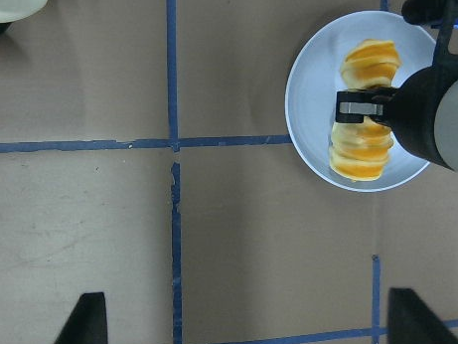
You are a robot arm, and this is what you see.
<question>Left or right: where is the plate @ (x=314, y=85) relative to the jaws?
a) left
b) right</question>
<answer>b)</answer>
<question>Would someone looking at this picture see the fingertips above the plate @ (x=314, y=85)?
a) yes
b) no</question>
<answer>b)</answer>
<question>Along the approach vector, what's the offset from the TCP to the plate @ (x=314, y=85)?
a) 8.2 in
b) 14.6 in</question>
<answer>b)</answer>
